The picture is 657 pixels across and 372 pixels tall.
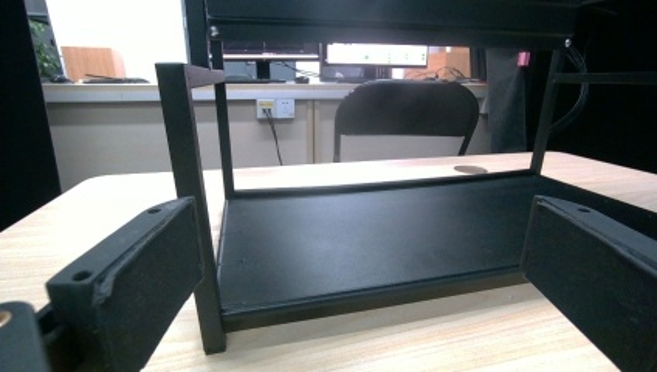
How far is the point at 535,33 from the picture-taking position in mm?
381

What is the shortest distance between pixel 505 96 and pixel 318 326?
1565 mm

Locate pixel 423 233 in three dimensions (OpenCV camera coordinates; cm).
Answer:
(8.8, 4.3, 31.4)

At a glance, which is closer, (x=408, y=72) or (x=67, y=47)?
(x=408, y=72)

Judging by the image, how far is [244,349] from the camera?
195mm

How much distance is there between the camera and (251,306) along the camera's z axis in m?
0.207

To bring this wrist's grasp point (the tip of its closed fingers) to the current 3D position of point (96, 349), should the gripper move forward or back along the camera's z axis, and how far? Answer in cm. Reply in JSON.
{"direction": "back", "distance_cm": 5.7}

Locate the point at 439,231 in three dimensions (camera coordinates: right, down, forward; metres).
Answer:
(0.105, 0.042, 0.319)

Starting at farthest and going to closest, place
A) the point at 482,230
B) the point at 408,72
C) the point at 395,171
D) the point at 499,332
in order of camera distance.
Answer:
1. the point at 408,72
2. the point at 395,171
3. the point at 482,230
4. the point at 499,332

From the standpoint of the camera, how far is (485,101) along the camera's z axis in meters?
1.741

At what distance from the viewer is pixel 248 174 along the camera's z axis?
509 mm

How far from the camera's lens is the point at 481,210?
0.373 metres

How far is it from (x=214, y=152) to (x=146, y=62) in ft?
6.957

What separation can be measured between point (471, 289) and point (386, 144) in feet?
4.603

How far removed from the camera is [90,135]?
1373 millimetres

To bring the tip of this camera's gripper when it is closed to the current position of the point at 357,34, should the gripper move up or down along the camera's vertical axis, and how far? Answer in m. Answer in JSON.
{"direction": "up", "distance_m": 0.160}

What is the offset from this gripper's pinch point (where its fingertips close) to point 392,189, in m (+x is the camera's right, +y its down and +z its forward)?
(0.072, -0.004, 0.316)

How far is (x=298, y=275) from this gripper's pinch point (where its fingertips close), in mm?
147

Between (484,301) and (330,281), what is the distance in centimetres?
11.1

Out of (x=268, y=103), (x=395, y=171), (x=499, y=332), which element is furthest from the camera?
(x=268, y=103)

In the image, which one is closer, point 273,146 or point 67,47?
point 273,146

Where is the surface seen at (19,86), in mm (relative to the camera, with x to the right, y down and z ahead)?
(-948, -309, 1028)

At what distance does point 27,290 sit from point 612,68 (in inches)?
67.92

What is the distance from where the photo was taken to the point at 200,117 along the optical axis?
1.461 m

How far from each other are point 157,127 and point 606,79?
1484 mm

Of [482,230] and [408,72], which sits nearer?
[482,230]

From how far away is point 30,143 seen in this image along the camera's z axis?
107.7cm
